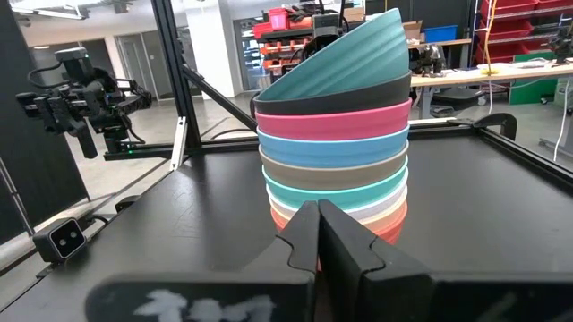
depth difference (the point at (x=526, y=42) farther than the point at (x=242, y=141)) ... 99.7 inches
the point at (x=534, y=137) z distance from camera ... 103.8 inches
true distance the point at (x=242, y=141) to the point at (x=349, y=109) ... 23.7 inches
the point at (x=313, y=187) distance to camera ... 9.5 inches
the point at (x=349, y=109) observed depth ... 8.5 inches
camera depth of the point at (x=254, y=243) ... 15.1 inches
